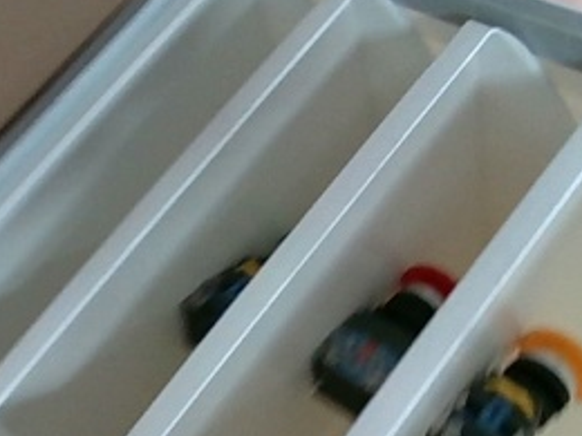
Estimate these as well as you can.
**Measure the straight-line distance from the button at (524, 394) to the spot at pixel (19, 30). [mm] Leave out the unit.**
258

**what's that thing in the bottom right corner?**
a dark gadget with an orange round part

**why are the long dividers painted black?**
they aren't black, the dividers are white or light grey.

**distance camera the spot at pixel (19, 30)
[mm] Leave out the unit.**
372

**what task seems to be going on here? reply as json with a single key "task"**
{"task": "sorting or picking small parts in a divided bin"}

